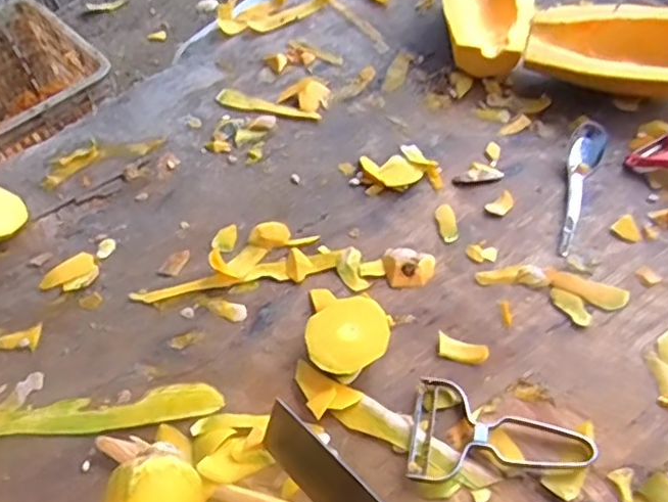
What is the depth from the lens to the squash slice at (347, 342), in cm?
58.1
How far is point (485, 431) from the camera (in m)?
0.520
